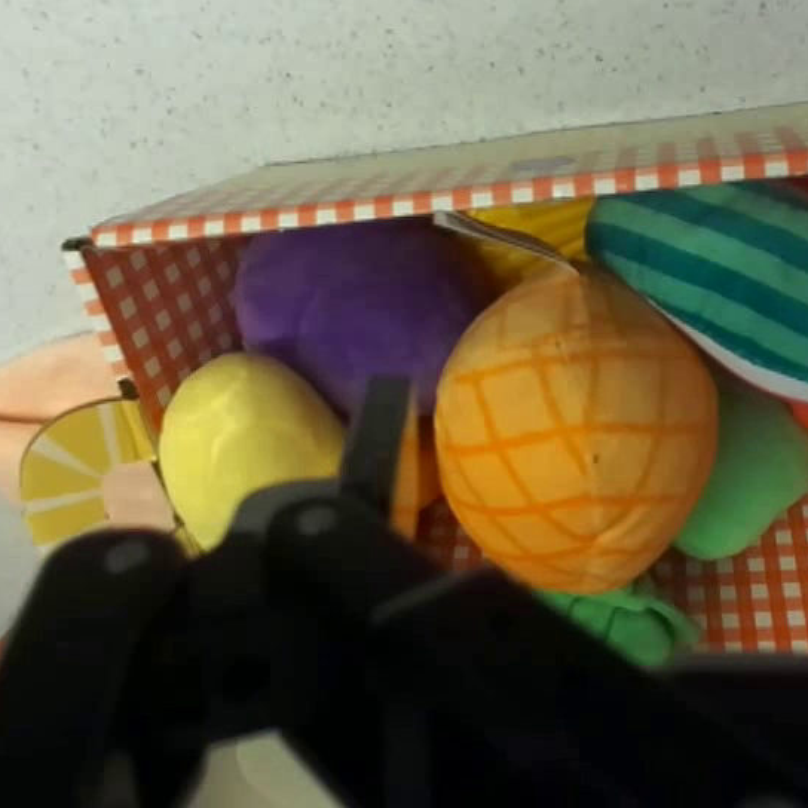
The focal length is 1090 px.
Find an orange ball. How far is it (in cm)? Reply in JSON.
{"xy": [574, 419], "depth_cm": 27.9}
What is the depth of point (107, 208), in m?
0.416
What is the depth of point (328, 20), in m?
0.368
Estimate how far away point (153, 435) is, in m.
0.335
